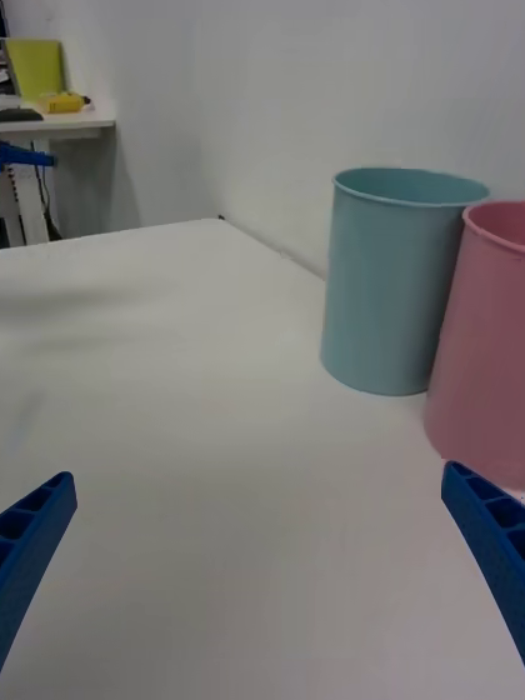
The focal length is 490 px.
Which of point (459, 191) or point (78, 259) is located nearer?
point (459, 191)

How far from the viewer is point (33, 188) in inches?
64.74

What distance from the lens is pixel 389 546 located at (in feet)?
1.293

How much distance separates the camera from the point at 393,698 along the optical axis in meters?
0.302

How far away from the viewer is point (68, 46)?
185.0 centimetres

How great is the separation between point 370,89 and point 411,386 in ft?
1.315

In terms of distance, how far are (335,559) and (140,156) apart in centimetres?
138.7

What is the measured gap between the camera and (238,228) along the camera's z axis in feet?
3.475

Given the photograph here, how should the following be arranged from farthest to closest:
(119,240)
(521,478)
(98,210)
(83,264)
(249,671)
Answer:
1. (98,210)
2. (119,240)
3. (83,264)
4. (521,478)
5. (249,671)

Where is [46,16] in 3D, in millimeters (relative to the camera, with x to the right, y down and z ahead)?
(-911, -1411, 2019)

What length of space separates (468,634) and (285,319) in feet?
1.496

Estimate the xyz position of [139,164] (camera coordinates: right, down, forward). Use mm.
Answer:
(-380, -573, 1497)

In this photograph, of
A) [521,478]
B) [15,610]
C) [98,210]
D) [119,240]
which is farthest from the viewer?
[98,210]

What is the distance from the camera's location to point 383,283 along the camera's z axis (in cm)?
49.3

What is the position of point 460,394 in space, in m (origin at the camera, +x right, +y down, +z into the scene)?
(0.178, 0.040, 0.445)

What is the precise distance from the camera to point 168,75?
1.163 metres

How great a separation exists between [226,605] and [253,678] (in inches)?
1.99

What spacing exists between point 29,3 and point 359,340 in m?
2.626

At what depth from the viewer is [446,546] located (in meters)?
0.395

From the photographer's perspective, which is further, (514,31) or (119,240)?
(119,240)

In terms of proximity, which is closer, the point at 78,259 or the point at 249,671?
the point at 249,671

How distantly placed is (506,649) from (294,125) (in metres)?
0.751

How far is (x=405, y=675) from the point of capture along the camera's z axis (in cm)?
31.3
